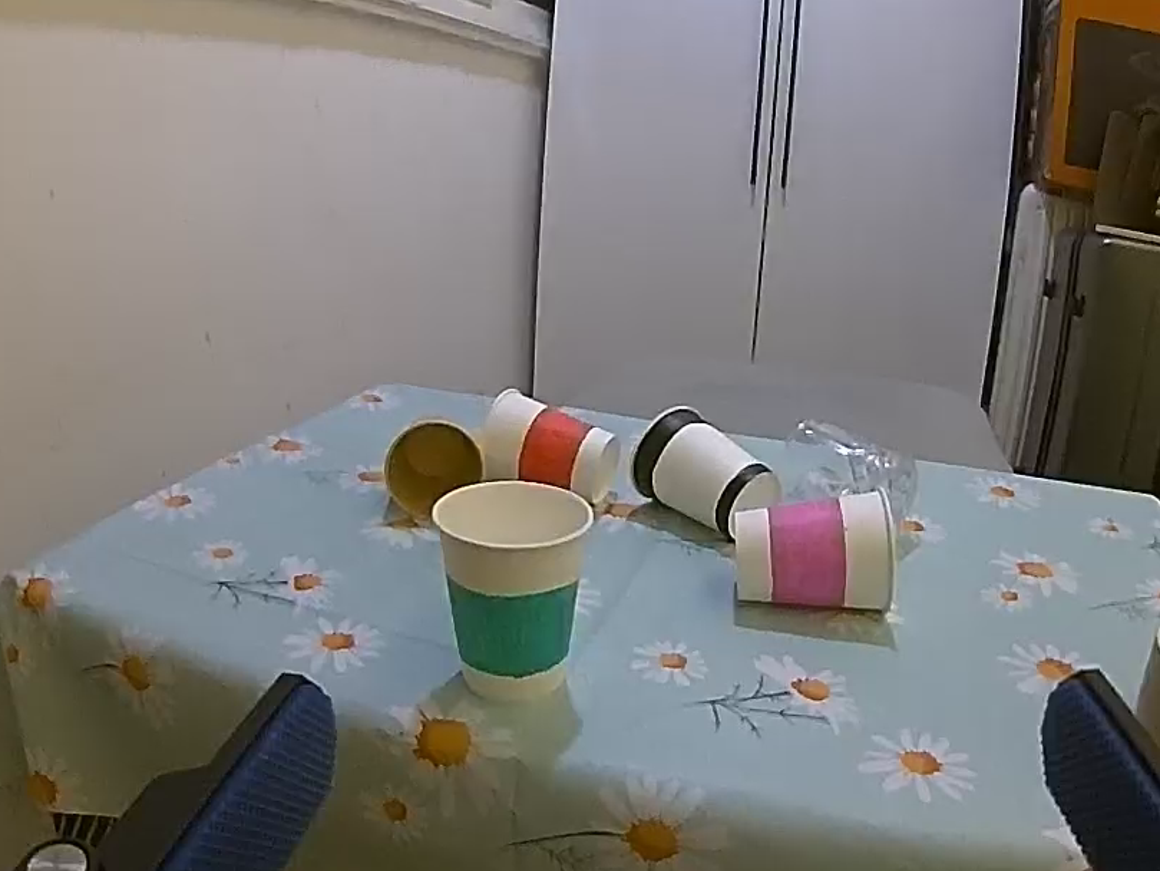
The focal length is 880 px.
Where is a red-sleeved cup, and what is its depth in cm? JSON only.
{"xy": [549, 436], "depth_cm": 63.8}
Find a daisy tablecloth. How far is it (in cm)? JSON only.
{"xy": [835, 865], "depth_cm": 33.8}
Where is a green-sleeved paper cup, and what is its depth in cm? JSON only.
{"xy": [514, 590], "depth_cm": 38.7}
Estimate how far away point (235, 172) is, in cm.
100.4
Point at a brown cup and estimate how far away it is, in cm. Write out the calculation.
Pixel: (432, 468)
Opposite edges: (390, 494), (467, 435)
Size in pixels = sqrt((467 - 390)^2 + (494 - 435)^2) = 97 px
Actual size ≈ 7.0 cm
Depth = focal length * actual size / size in pixels = 880 * 7.0 / 97 = 63.5 cm
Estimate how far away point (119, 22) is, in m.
0.740
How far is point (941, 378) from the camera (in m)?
1.830
